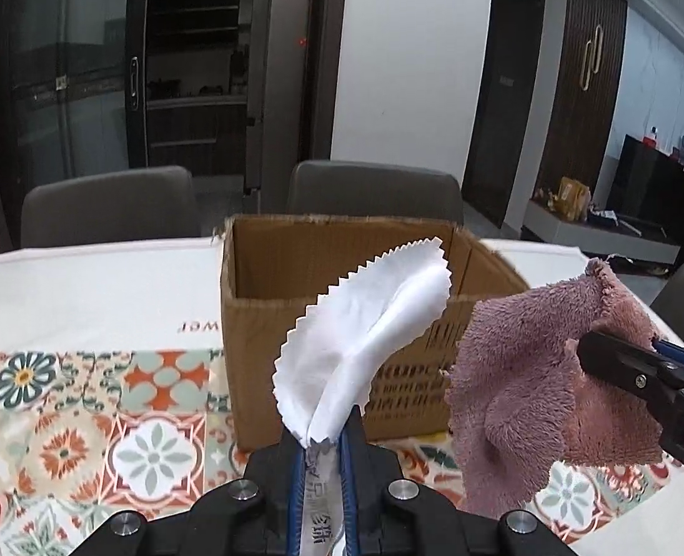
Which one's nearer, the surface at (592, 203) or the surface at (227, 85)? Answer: the surface at (592, 203)
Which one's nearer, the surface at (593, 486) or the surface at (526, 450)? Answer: the surface at (526, 450)
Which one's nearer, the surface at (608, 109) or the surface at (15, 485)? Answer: the surface at (15, 485)
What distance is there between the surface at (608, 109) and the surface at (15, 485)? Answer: 11.4 ft
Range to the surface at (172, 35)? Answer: 8.8 ft
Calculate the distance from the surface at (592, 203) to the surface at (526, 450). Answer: 10.1 ft
